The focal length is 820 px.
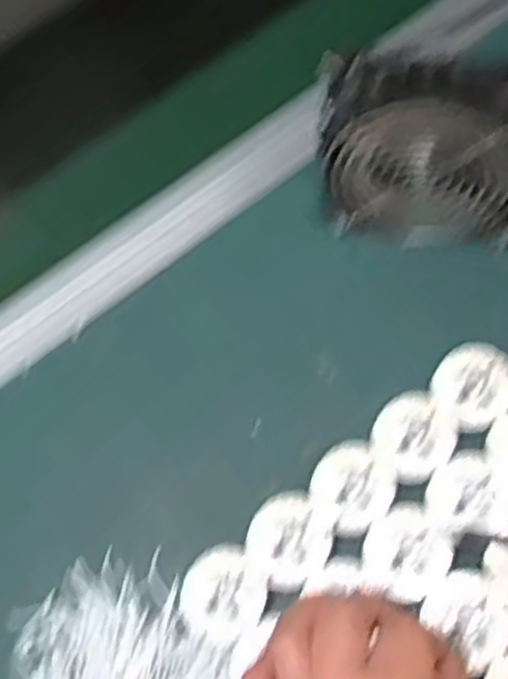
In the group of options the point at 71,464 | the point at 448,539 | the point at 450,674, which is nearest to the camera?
the point at 450,674

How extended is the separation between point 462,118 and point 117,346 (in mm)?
265

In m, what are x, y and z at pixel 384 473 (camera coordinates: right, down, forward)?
(0.072, 0.074, 0.451)

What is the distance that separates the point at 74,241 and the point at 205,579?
676 mm

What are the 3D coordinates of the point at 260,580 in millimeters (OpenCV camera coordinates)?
(4, 129, 438)

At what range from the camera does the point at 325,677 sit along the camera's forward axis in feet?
1.202

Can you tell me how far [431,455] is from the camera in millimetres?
452

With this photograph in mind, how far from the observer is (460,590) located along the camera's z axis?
0.422 meters

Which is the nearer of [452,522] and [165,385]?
[452,522]

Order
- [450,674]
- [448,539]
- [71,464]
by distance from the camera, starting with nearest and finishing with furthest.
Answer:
[450,674], [448,539], [71,464]

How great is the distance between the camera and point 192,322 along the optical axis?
567 mm

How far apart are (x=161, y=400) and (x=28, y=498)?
10.5 centimetres

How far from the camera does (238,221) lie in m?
0.573

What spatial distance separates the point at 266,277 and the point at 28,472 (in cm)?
20.3

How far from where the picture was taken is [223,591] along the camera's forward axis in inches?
17.28

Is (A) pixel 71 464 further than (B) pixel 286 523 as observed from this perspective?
Yes

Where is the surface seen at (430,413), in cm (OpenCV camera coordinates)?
(10.0, 4.2, 46.1)

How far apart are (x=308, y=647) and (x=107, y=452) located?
0.661 ft

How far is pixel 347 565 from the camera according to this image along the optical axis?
43.8 centimetres

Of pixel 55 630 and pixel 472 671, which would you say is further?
pixel 55 630

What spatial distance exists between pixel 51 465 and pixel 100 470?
3.1 cm

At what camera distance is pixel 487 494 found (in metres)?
0.439

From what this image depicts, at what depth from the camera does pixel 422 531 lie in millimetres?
436
